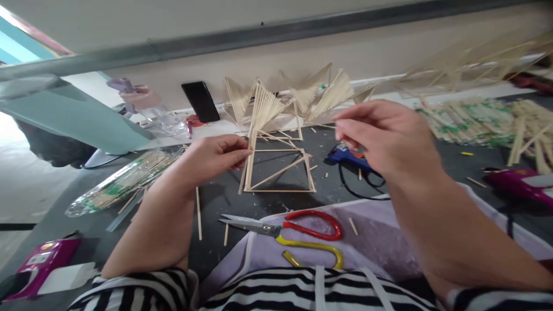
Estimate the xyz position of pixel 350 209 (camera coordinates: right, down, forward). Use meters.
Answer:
(0.149, 0.144, 0.298)

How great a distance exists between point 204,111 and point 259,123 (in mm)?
239

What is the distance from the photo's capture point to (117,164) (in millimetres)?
403

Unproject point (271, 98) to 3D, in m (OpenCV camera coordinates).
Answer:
(-0.016, -0.221, 0.407)

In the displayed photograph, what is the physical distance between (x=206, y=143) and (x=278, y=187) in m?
0.226

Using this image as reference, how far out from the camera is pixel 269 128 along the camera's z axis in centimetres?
48.5

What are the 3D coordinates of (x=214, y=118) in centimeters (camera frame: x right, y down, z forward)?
(-23.7, -18.8, 51.0)

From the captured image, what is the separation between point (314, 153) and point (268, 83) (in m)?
0.375

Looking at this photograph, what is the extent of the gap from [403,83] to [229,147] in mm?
752

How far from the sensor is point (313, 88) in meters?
0.470

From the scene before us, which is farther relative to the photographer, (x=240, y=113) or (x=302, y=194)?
(x=240, y=113)

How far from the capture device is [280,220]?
27.7 centimetres

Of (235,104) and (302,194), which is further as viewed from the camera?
(235,104)

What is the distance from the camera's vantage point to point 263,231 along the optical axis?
0.264 m

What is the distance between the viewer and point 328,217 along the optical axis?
0.933ft

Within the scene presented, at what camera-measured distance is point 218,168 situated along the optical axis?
17.2 cm

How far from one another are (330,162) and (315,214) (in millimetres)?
175

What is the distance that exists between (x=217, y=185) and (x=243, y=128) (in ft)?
0.861

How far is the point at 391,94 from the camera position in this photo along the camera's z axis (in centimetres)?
57.3

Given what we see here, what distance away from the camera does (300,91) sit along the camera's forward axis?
0.470 meters
